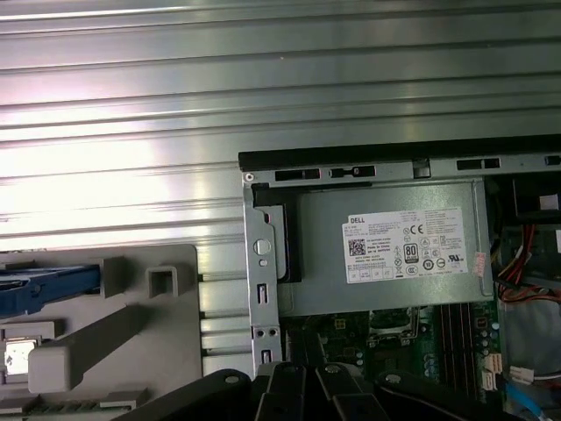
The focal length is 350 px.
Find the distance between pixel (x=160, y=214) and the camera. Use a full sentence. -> The camera is separated from pixel (x=160, y=214) by 38 cm.
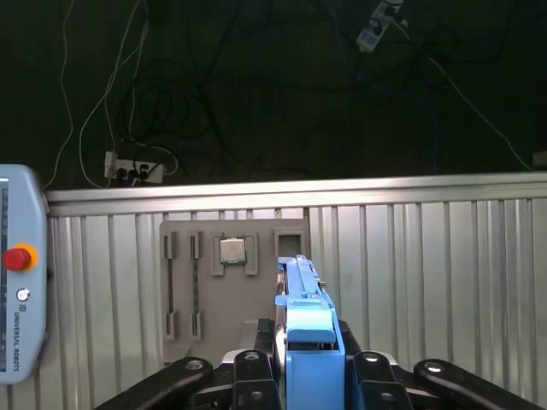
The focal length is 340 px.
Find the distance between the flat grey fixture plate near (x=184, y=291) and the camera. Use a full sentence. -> The camera is separated from the flat grey fixture plate near (x=184, y=291) by 47 cm.
